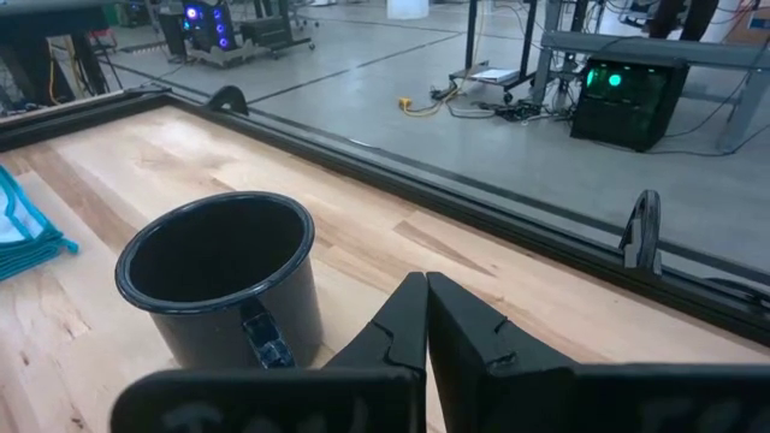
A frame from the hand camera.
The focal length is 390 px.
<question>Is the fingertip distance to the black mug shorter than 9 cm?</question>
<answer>No</answer>
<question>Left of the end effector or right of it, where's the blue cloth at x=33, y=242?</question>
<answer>Easy: left.</answer>
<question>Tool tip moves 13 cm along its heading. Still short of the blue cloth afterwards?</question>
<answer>Yes</answer>
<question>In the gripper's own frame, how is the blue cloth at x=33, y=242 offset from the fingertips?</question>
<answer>Move the gripper 31.7 cm left, 8.1 cm down and 20.8 cm forward.</answer>
